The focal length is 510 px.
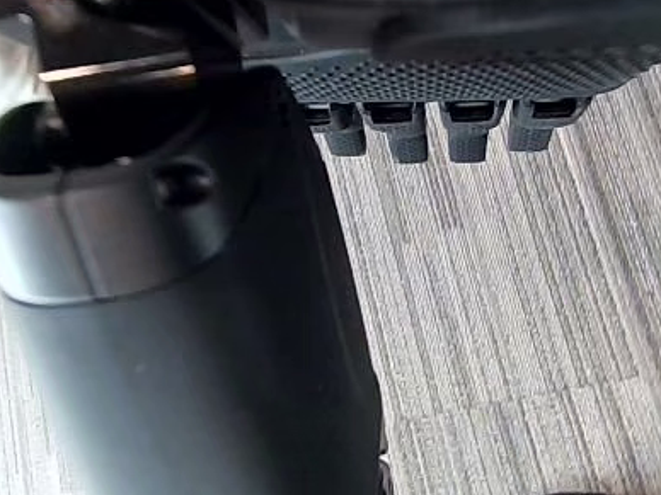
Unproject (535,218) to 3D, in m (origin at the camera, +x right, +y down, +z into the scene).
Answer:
(0.244, -0.033, 0.581)

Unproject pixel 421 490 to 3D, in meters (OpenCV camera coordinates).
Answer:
(0.115, 0.304, 0.639)

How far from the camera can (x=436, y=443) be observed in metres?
0.631

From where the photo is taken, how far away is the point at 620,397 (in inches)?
20.59

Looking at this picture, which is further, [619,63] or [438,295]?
[438,295]

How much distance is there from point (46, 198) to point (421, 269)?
0.628m

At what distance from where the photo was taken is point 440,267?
0.642 m

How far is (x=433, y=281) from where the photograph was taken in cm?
64.5

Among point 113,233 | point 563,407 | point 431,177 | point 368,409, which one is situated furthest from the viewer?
point 431,177

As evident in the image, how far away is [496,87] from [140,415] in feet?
0.217

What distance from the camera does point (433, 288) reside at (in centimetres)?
64.5

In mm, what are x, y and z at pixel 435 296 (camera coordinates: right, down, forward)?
(134, 64, 643)

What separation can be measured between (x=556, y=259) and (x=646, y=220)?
106mm

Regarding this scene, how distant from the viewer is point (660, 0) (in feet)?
0.129

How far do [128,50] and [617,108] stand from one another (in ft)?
2.028

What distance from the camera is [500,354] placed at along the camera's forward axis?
59.5cm

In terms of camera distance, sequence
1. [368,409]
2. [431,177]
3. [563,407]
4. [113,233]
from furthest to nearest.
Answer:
[431,177] → [563,407] → [368,409] → [113,233]

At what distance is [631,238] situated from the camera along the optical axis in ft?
1.722

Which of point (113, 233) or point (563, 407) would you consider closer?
point (113, 233)

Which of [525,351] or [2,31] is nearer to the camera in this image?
[2,31]

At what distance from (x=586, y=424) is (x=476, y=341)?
15.2cm

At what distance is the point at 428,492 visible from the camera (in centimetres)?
63.4

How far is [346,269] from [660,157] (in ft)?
1.897
